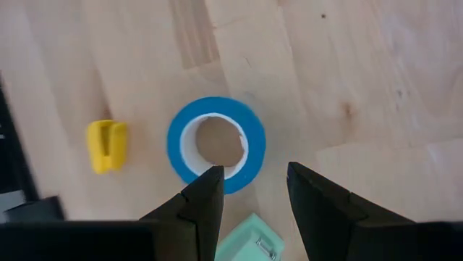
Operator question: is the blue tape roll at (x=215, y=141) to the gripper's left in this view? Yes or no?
Yes.
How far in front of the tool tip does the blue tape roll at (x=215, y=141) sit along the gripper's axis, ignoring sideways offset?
Approx. 6.0 cm.
